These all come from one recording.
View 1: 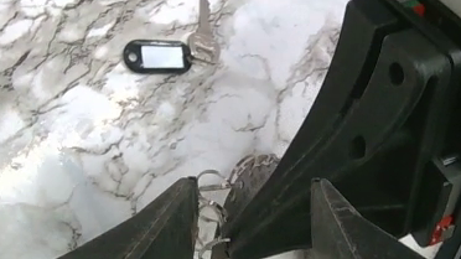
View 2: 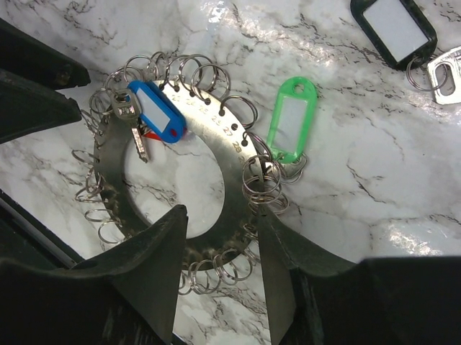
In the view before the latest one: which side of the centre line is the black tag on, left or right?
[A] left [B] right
A
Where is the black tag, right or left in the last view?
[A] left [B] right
B
